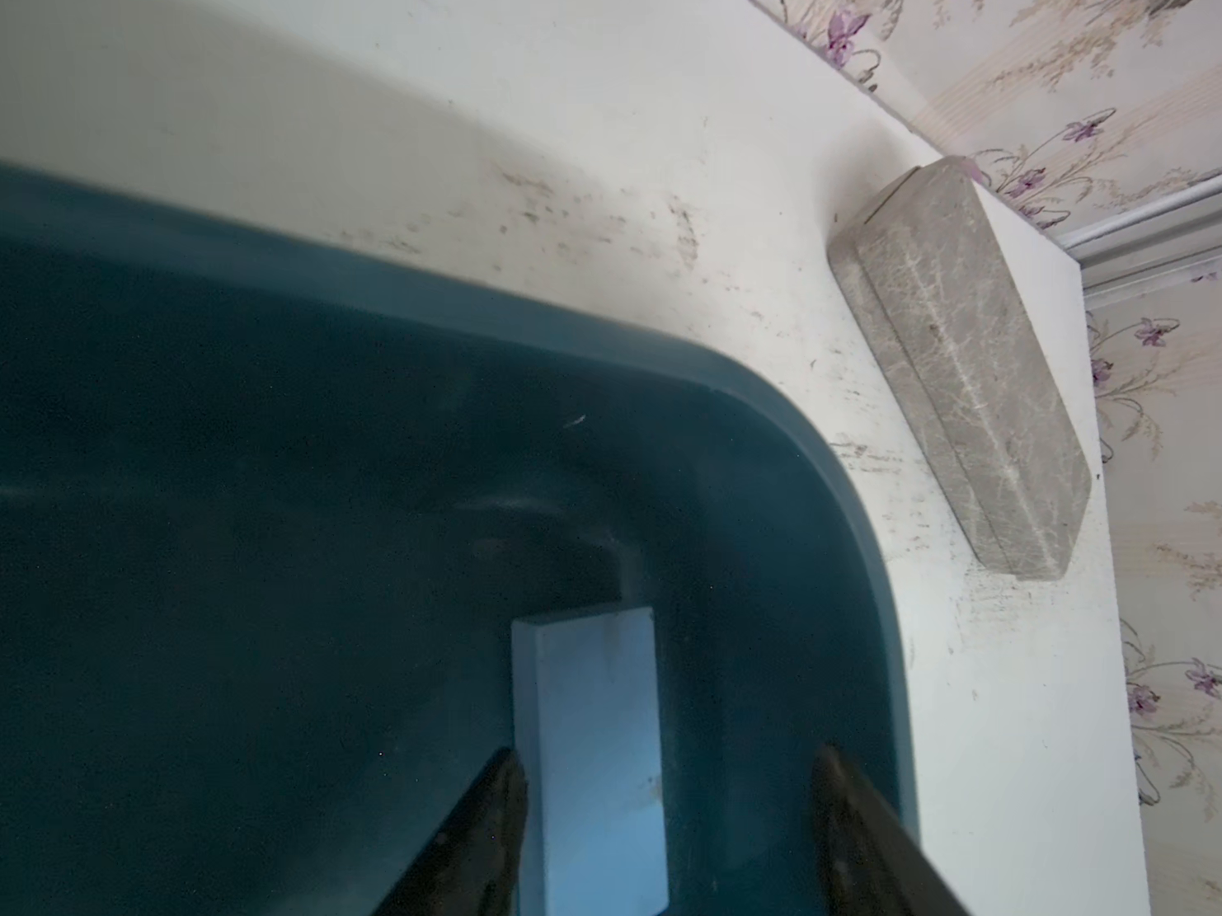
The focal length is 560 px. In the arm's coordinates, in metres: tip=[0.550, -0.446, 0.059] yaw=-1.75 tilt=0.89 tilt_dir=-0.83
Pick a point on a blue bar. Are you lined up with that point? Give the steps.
Blue bar: at (589, 768)
Where the gripper would land if it went straight down: (599, 738)
Error right in the picture ≈ -0.002 m
Error up in the picture ≈ -0.005 m
Picture right, in the arm's axes = (cos(yaw), sin(yaw)) = (cos(-1.75), sin(-1.75)) = (-0.178, -0.984)
Picture up, in the arm's axes = (-sin(yaw), cos(yaw)) = (0.984, -0.178)
Move = error right × picture right + error up × picture up = -0.002 × (-0.178, -0.984) + (-0.005) × (0.984, -0.178) = (-0.005, 0.003) m
Target = tip + move = (0.550, -0.446) + (-0.005, 0.003) = (0.545, -0.443) m
Distance to move = √((-0.005)² + 0.003²) = 0.006 m
Lined up (within 0.02 m)? 0.006 < 0.02, so yes
